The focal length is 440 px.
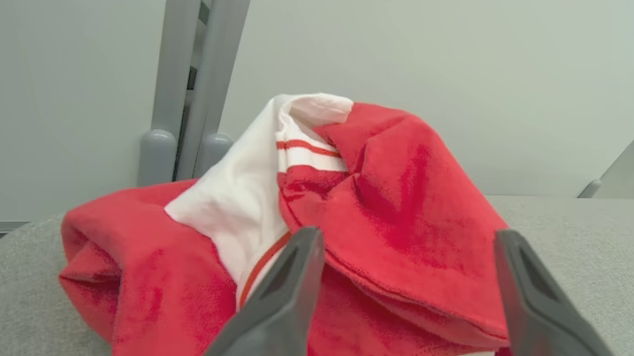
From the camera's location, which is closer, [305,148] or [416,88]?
[305,148]

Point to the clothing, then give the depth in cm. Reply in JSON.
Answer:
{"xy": [402, 188], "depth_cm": 17.4}

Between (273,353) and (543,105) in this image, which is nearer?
(273,353)

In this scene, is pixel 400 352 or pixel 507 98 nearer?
pixel 400 352

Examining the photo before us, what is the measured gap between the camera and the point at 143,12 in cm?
50.4

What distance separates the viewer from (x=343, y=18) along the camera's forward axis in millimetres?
570

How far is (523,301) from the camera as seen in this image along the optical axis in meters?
0.080

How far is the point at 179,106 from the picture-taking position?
0.587 m

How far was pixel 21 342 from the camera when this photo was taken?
0.802 ft

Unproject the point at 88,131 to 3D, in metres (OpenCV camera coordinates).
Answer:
(-0.270, -0.055, 0.572)

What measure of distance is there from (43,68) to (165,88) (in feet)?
0.394

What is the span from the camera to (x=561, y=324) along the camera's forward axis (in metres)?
0.071

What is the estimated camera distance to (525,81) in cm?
73.7

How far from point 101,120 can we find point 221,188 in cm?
43.0

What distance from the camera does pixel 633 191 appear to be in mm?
2028

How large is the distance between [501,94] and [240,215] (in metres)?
0.675

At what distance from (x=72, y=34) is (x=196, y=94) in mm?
141

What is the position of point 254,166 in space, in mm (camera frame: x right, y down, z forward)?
(-28, -5, 205)
